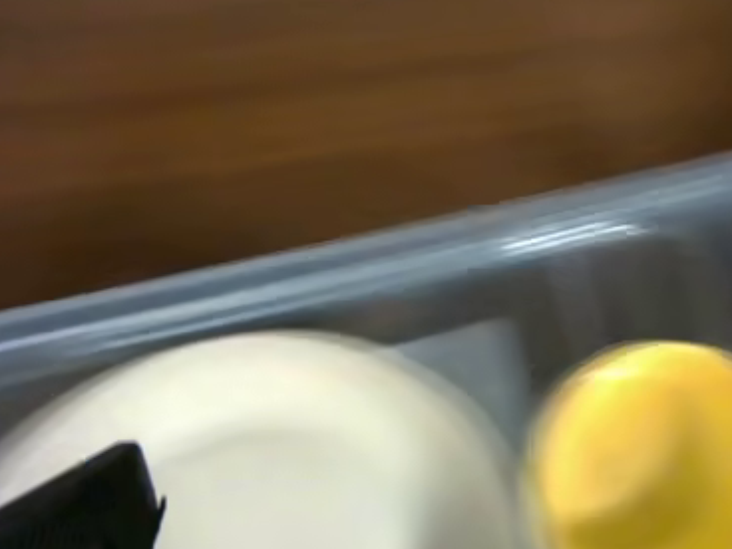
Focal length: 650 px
So how far away from us is the spot at pixel (86, 476) in this picture? Answer: 0.088 m
Please give distance of the spot at pixel (693, 42) from the spot at pixel (86, 476). Answer: 0.355 m
Is the spot at pixel (693, 42) set back farther from the camera than the spot at pixel (4, 480)? Answer: yes
Is the spot at pixel (6, 357) less than 0.1 m away from where the picture was taken? Answer: no
